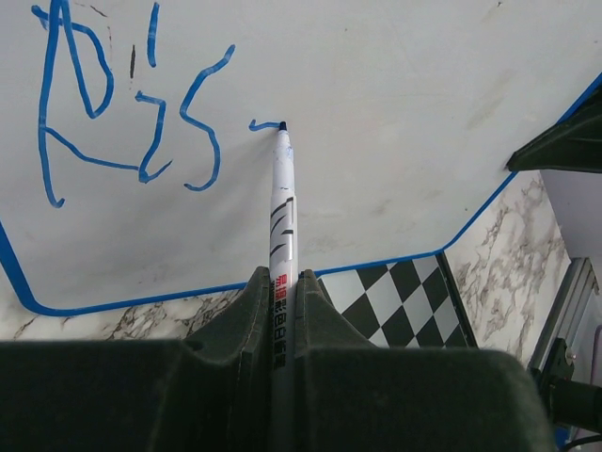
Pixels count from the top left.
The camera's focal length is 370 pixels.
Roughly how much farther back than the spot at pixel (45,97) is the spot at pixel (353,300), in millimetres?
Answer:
186 millimetres
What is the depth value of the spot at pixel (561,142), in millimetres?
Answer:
230 millimetres
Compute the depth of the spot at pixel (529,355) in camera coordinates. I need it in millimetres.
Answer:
540 millimetres
